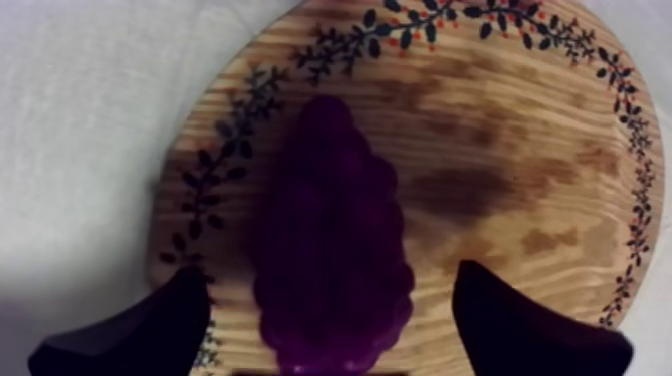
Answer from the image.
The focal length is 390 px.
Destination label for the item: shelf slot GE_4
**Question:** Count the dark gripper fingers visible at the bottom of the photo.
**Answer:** Two.

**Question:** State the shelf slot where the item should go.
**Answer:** The item should go in shelf slot GE_4.

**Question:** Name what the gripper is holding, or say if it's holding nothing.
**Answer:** Nothing, its fingers are open.

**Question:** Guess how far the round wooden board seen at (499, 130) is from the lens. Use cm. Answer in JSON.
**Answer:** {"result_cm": 16.4}

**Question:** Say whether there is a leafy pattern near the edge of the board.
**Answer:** Yes, there is.

